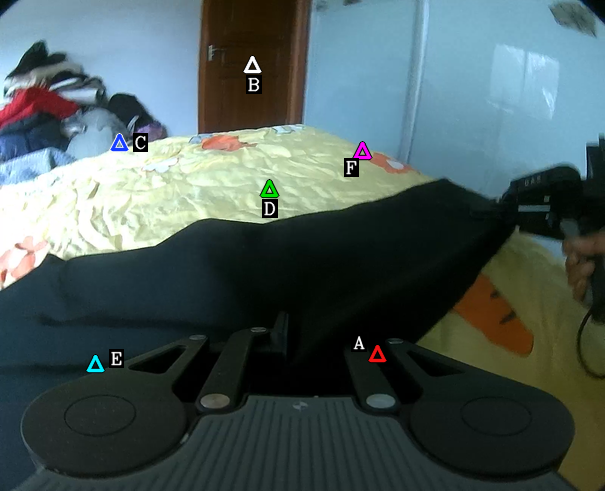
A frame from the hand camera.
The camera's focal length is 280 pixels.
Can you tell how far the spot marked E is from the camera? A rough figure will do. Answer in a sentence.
The camera sees the spot marked E at a depth of 12 cm.
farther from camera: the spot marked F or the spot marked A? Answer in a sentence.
Of the spot marked F and the spot marked A, the more remote from the camera is the spot marked F.
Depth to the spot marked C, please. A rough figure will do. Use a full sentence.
The distance from the camera to the spot marked C comes out to 148 cm.
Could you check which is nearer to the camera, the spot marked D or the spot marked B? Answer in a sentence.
Depth-wise, of the spot marked D and the spot marked B, the nearer is the spot marked D.
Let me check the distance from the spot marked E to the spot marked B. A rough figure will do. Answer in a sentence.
The real-world distance between the spot marked E and the spot marked B is approximately 262 cm.
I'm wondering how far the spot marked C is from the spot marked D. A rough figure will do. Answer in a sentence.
In the real scene, the spot marked D and the spot marked C are separated by 174 cm, point to point.
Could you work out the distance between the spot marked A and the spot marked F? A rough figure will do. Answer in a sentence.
The spot marked A and the spot marked F are 50 cm apart.
